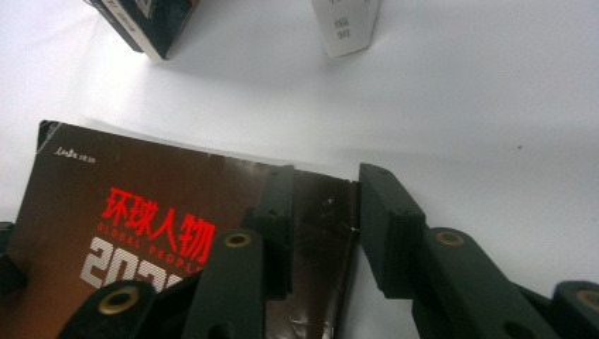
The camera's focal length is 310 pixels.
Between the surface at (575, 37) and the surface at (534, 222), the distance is 0.058 m.
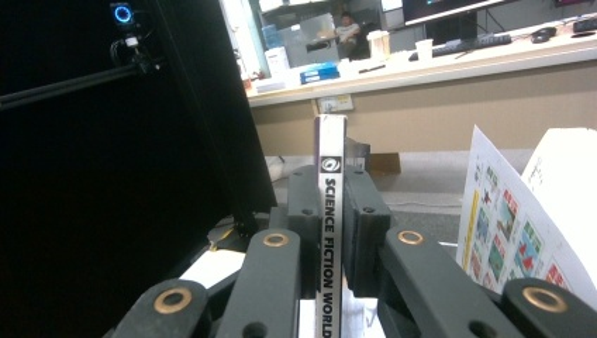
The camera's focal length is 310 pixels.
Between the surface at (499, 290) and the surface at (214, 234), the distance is 1.723 m.
